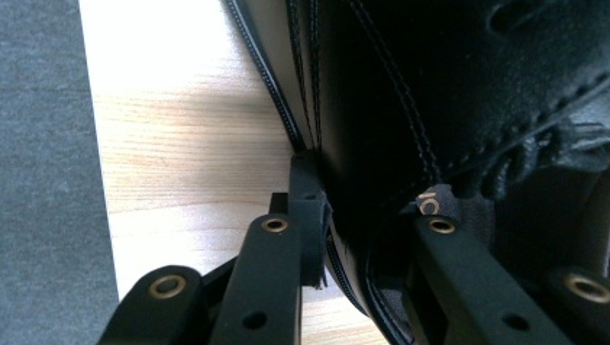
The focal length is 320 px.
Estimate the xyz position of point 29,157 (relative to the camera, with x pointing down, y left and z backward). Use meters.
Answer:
(-0.031, 0.562, -0.638)

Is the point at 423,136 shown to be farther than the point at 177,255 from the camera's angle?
No

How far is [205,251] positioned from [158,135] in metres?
0.06

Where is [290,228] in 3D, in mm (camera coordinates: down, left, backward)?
(13, 3, -76)

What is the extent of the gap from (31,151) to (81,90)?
162mm

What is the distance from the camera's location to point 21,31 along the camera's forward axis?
58.3cm

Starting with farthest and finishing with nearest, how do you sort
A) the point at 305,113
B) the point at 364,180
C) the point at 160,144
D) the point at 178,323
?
the point at 160,144 > the point at 305,113 > the point at 364,180 > the point at 178,323

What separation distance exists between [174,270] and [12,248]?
2.863 feet

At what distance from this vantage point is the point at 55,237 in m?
0.69

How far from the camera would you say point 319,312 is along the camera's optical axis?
0.592 ft

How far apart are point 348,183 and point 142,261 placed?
120mm

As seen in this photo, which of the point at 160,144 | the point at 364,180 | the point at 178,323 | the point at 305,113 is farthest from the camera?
the point at 160,144

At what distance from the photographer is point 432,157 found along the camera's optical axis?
0.06m

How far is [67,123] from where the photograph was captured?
63.9 centimetres

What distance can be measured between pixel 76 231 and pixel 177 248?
71.2 cm

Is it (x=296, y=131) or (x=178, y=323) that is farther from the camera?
(x=296, y=131)

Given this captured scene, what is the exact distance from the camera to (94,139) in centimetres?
65.9

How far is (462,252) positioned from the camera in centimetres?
6.7

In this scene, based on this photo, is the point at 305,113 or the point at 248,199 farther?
the point at 248,199

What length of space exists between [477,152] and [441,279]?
0.084ft

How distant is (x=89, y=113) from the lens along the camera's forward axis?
2.117 feet

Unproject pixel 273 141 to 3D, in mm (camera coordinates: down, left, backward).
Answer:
(-15, 15, -148)

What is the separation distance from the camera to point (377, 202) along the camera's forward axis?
0.07 metres
